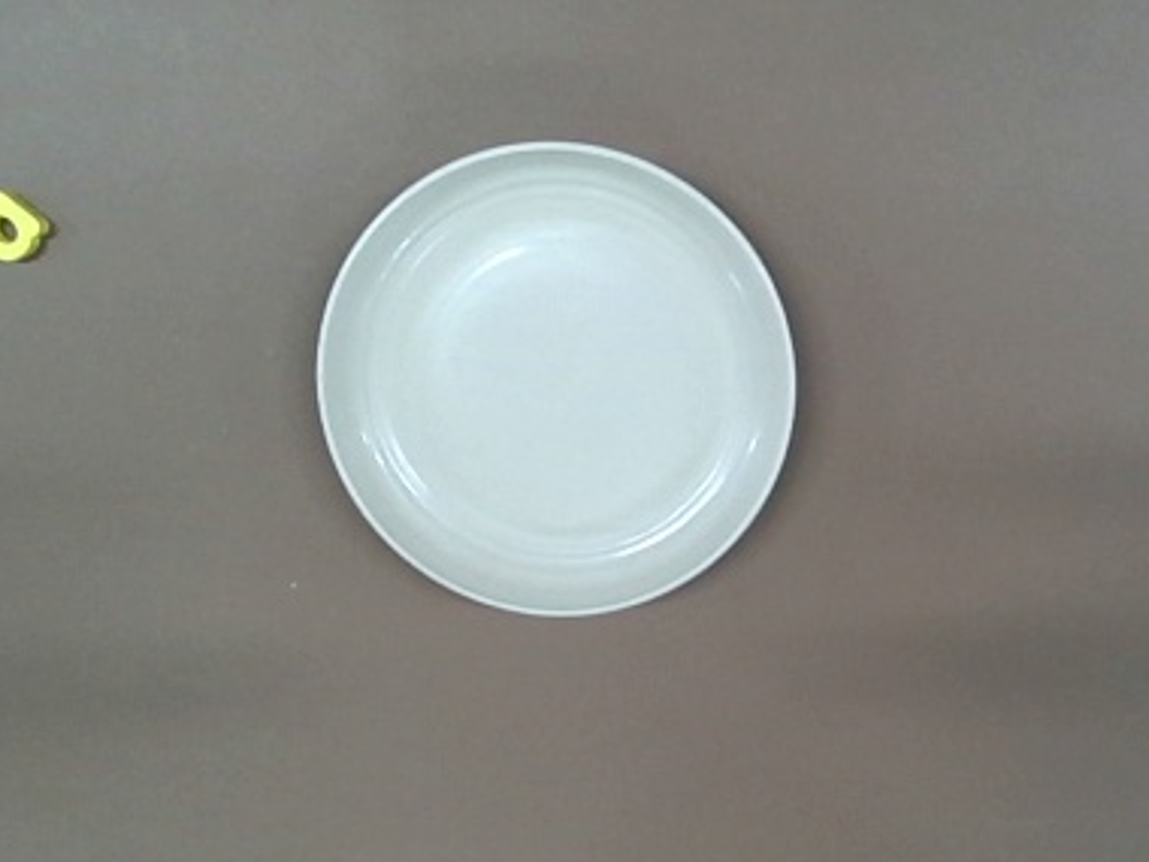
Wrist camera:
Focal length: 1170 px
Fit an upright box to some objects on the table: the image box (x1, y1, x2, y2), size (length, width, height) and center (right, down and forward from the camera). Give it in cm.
white plate: [317, 142, 795, 614]; [19.3, 19.3, 1.9]; [-0.6, -1.8, 50.5] cm

